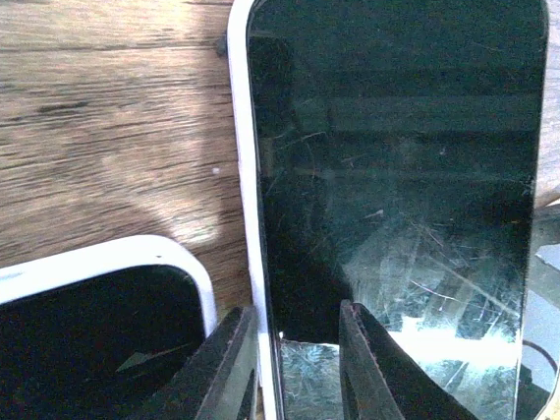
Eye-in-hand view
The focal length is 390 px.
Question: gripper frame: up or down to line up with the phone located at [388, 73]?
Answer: Up.

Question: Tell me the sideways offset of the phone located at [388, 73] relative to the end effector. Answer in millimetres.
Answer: Right: 20 millimetres.

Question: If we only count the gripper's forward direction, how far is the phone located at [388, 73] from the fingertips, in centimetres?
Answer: About 1.7 centimetres.

